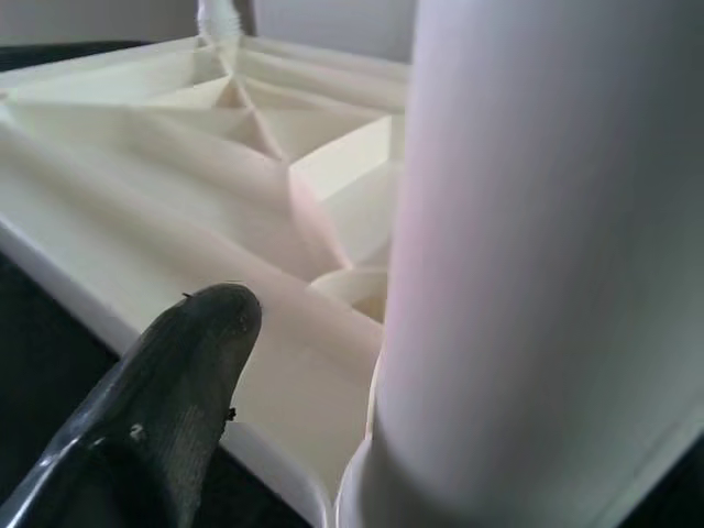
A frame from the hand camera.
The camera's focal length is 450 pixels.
Looking at this photo, what's the depth of the leg at (550,253)?
Answer:
From the lens, the leg at (550,253) is about 0.047 meters away.
So how far away from us is the point at (658,385) in this picture?
Answer:
The point at (658,385) sits 0.066 meters from the camera.
Say the depth of the point at (679,341).
Answer:
The estimated depth of the point at (679,341) from the camera is 0.058 meters.
what is distance of the point at (686,251) to the camera
Answer:
The depth at the point at (686,251) is 0.046 meters.
Which would the camera see as farther away: the point at (524,107) or the point at (75,432)?
Answer:
Of the point at (524,107) and the point at (75,432), the more distant from the viewpoint is the point at (75,432).
The point at (672,396) is how far from the camera?
Answer:
The range from the camera to the point at (672,396) is 0.067 meters.
How much distance separates the camera from the point at (564,380)?
Answer:
The point at (564,380) lies at roughly 0.064 meters from the camera.
What's the as-the-crow-flies distance from the leg at (550,253) to the point at (564,380)?
Answer:
The actual distance between the leg at (550,253) and the point at (564,380) is close to 0.027 meters.
